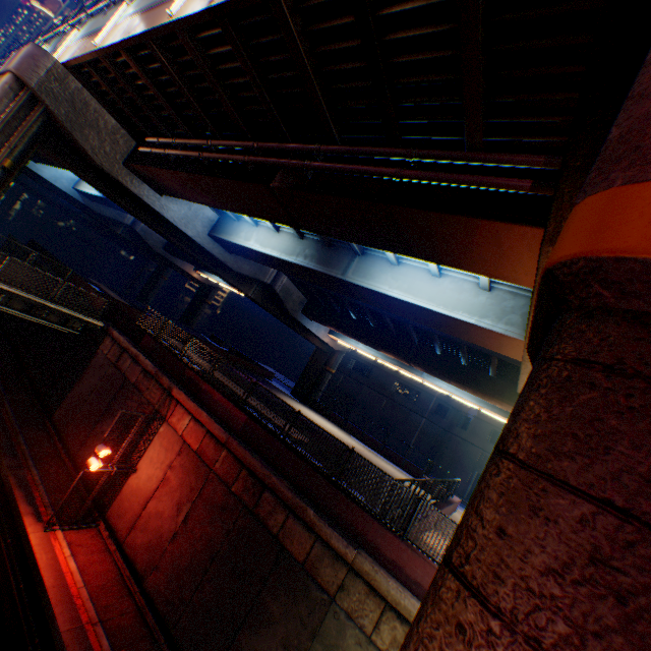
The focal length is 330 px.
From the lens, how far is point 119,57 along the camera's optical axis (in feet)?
36.0

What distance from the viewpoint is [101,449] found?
12.4m

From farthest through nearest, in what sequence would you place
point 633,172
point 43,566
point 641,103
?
point 43,566 → point 641,103 → point 633,172

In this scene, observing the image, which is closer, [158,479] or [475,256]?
[475,256]

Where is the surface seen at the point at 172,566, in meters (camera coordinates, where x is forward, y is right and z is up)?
(11.59, -5.45, -8.57)

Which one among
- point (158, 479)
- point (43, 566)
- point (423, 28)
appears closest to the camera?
point (423, 28)

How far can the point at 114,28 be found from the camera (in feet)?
34.9

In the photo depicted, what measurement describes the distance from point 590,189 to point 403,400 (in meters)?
43.7

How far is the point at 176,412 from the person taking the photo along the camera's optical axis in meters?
14.4

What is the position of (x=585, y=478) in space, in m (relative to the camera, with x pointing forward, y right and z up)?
(0.95, 0.75, -0.44)

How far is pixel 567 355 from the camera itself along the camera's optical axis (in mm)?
1137

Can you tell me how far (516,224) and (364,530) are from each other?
8.89m

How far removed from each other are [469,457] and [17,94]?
4438cm

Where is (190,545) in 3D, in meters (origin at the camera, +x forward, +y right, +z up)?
(11.59, -4.80, -7.84)

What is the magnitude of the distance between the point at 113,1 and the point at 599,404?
18646 mm

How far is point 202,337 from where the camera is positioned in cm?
4541

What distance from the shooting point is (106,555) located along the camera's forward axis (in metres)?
12.4

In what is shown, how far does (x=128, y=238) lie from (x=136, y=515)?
37965 millimetres

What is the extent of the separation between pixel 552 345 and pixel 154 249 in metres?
48.7

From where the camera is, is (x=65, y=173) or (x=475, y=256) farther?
(x=65, y=173)

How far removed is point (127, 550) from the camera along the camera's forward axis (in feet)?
41.7

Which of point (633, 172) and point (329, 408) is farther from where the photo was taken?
point (329, 408)

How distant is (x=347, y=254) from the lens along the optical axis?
14.2 metres
